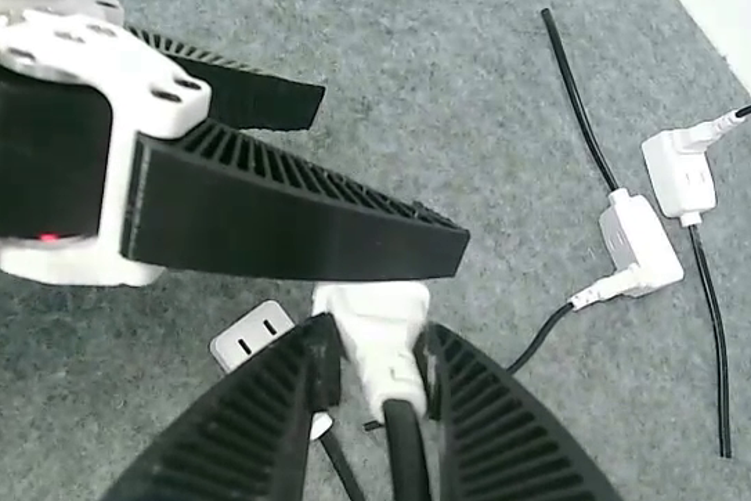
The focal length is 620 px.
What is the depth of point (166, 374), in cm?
25.1
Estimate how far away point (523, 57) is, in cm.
37.7
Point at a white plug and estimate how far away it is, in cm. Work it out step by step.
Position in the image: (675, 158)
Edges: (691, 128), (713, 208)
Size in the image = √((713 - 691)² + (208 - 128)²) = 83 px
Actual size ≈ 4.9 cm
Depth = focal length × actual size / size in the image = 620 × 4.9 / 83 = 36.6 cm
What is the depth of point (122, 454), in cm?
23.7
